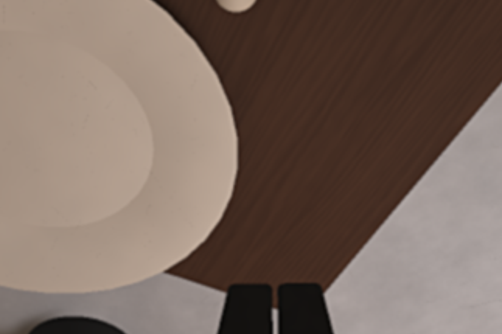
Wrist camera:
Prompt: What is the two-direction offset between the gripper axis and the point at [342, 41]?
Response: 1.5 in to the right / 0.8 in up

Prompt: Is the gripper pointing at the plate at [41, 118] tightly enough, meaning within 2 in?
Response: no

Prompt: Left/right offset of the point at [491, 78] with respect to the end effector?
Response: 5.1 in to the right

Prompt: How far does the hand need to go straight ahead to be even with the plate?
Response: 7.8 in

